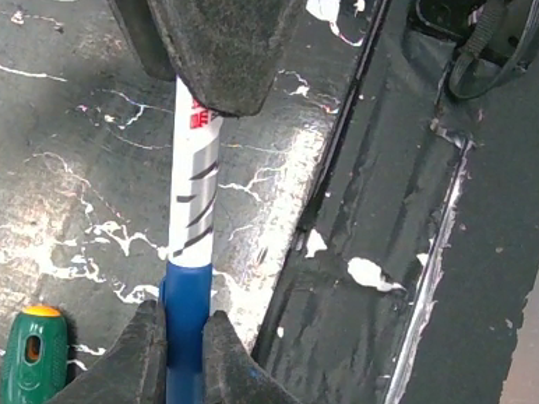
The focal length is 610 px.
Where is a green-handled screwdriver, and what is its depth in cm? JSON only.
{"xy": [30, 378], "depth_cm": 25.0}
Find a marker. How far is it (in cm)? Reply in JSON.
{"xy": [186, 281], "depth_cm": 13.6}
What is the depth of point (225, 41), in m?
0.099
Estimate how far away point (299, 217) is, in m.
0.297
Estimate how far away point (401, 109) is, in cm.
30.9
